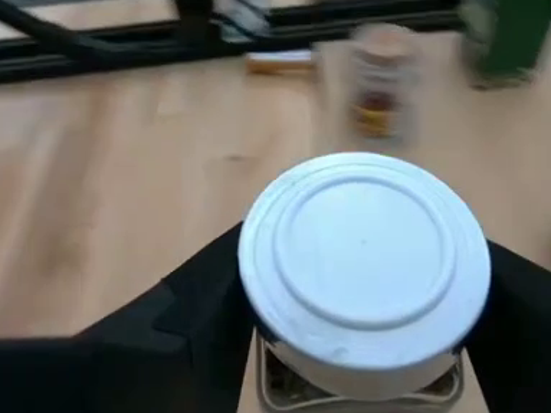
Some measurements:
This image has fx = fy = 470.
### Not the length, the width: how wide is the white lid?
0.043 m

